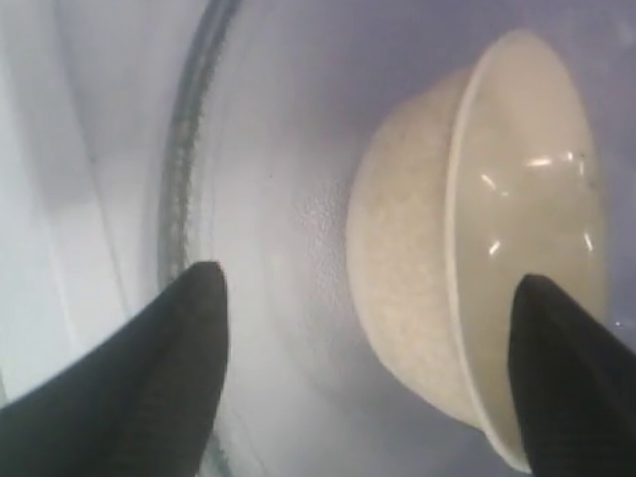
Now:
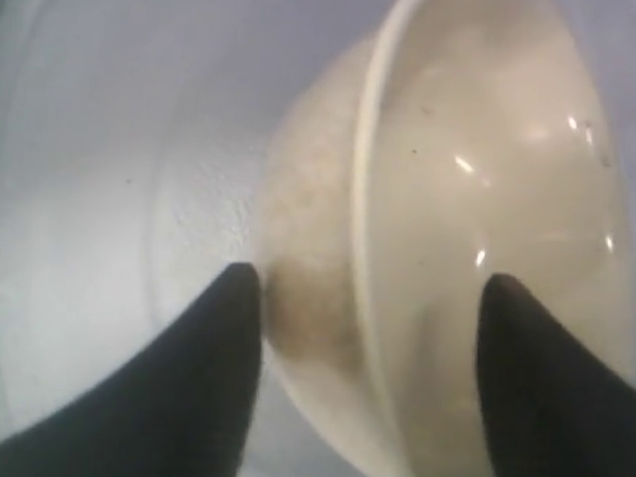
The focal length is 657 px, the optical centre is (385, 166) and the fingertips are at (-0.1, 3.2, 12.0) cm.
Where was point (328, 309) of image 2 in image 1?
[416, 272]
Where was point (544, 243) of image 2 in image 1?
[548, 245]
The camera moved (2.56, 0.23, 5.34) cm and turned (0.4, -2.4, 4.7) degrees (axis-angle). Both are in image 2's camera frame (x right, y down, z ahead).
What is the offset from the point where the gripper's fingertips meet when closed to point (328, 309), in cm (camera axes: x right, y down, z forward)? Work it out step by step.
Match in image 1: (416, 272)
Lens distortion: small
Corrected for the turn = (416, 272) rotated by (-0.4, 2.4, -4.7) degrees = (452, 273)
Shift in x = 452 − 328 = 124 px
Pixels from centre = 452 − 385 = 67 px
Depth = (focal length × move right − pixels from centre × move ahead) / shift = (657 × 2.56 − 67 × 5.34) / 124 = (1681.92 − 357.78) / 124 = 1324.14 / 124 = 10.7 cm
Right of the camera = (x − centre x) × depth / focal length = (328 − 385) × 10.7 / 657 = -0.9 cm
Down from the camera = (y − centre y) × depth / focal length = (309 − 166) × 10.7 / 657 = 2.3 cm
Offset = (right, down, depth) − fingertips = (-0.9, 2.3, 10.7) − (-0.1, 3.2, 12.0) = (-0.8, -0.9, -1.3) cm
Between the fingers? maybe
